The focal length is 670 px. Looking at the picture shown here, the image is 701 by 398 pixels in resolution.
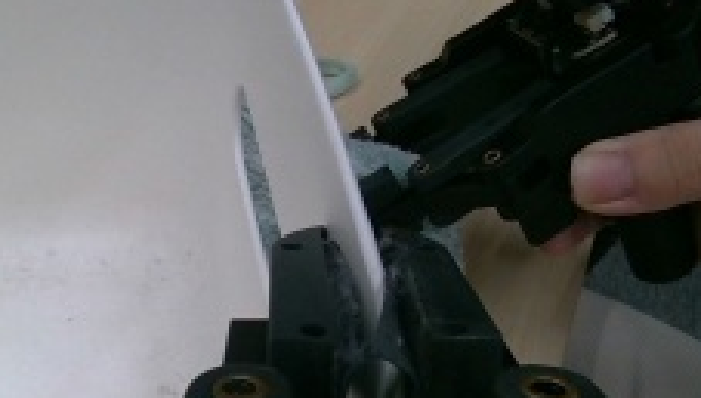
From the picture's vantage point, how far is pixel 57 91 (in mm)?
226

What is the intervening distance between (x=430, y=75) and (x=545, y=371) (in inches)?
6.93

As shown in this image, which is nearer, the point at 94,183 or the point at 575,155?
the point at 575,155

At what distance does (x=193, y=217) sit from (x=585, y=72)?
5.13 inches

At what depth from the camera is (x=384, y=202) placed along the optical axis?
0.20 meters

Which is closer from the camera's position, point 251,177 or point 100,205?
point 251,177

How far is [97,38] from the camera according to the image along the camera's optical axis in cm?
21.5

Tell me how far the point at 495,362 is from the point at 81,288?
0.20 metres

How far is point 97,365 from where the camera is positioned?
0.23m

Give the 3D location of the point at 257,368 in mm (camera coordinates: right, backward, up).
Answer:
(-10, -73, -19)

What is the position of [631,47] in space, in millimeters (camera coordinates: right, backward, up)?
(72, -182, 38)

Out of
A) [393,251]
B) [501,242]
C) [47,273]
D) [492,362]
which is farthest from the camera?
[501,242]

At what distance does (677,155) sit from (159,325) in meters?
0.17

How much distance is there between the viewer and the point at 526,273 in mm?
294

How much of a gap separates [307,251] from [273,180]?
0.06 metres

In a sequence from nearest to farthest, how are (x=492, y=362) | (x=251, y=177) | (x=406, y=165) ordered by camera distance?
(x=492, y=362) → (x=251, y=177) → (x=406, y=165)

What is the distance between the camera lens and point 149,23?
0.20m

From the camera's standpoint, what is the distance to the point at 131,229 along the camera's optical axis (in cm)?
24.3

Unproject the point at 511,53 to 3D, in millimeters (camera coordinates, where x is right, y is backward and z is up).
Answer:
(51, -224, 46)

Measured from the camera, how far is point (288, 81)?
0.14 m

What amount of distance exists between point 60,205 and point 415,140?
0.436 feet

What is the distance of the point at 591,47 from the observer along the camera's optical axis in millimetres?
188

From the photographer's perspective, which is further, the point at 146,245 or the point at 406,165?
the point at 146,245
